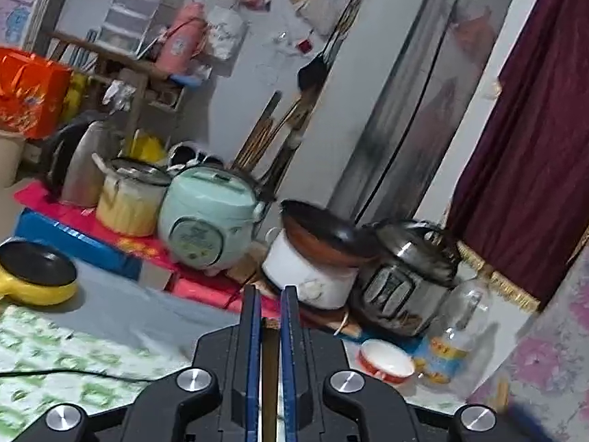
the mint-green rice cooker located at <207, 218> width, estimated (millimeters):
205
distance between the yellow pan located at <33, 274> and the mint-green rice cooker located at <207, 218> (millimeters):
378
which nearer the yellow pan located at <33, 274> vs the mint-green rice cooker located at <207, 218>:
yellow pan
